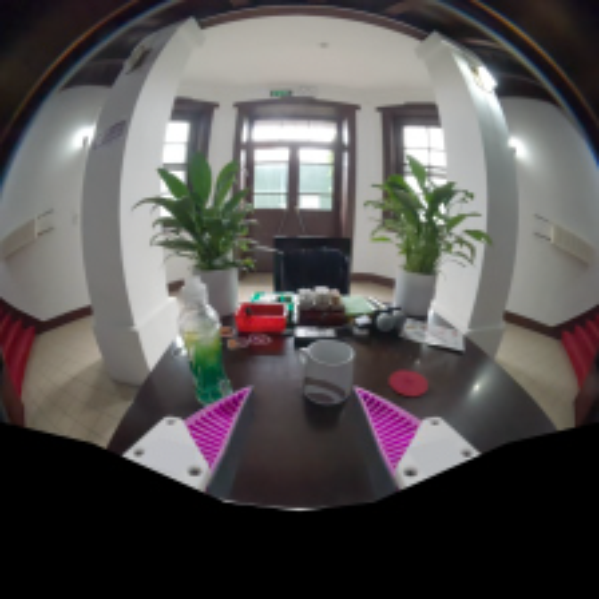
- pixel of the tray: column 260, row 322
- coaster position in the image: column 410, row 386
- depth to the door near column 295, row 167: 130.9 inches
